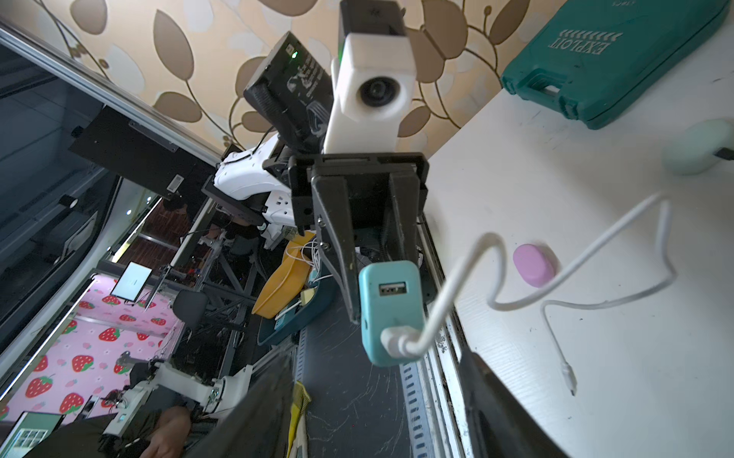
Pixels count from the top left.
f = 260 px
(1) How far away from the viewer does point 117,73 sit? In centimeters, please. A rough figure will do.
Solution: 55 cm
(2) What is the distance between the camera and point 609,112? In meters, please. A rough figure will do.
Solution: 0.37 m
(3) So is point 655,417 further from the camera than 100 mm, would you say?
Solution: Yes
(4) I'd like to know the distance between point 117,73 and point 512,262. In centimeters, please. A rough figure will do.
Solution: 86 cm
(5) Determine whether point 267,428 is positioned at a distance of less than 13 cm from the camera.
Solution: Yes
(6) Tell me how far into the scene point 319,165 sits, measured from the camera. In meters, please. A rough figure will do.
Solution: 0.18 m
